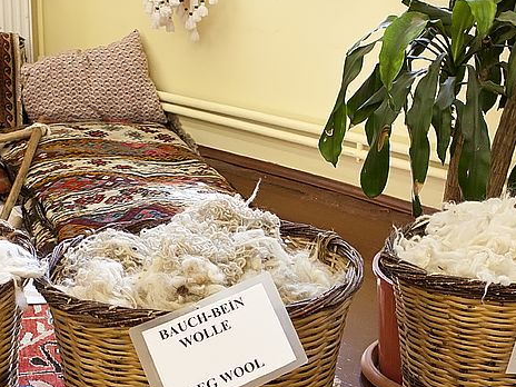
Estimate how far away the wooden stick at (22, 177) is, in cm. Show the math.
Edge pixels: (41, 124), (0, 217)
True size ≈ 26.4 cm
Apparent size = √((41 - 0)² + (217 - 124)²) = 102 px
Focal length ≈ 1070 px
Depth = focal length × true size / apparent size = 1070 × 26.4 / 102 = 276.9 cm
